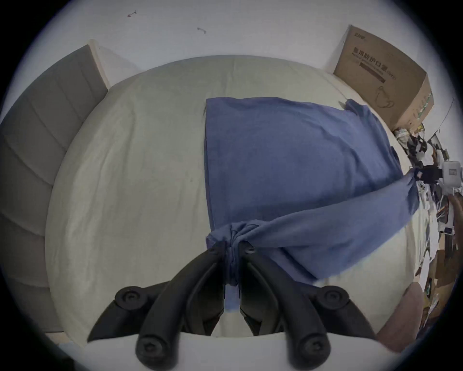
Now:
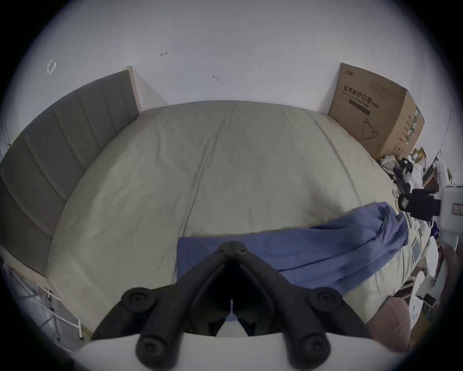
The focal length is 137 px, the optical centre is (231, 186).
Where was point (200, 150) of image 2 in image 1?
[201, 121]
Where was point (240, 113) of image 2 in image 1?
[241, 68]
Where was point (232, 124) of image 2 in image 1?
[236, 80]
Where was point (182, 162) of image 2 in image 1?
[175, 147]
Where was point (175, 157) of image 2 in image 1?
[162, 139]
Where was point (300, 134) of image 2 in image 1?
[323, 96]
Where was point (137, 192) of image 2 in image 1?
[115, 215]
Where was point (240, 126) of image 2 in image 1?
[250, 83]
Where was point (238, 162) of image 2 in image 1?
[270, 138]
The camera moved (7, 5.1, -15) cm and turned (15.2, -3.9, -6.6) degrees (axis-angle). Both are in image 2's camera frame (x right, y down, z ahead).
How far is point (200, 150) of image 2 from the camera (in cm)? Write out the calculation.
Same point in image 1: (201, 121)
Lens distortion: too large to triangulate
Estimated depth ≈ 41.6 cm
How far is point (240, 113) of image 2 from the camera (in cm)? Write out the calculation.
Same point in image 1: (241, 68)
Lens distortion: too large to triangulate
Estimated depth ≈ 63.9 cm
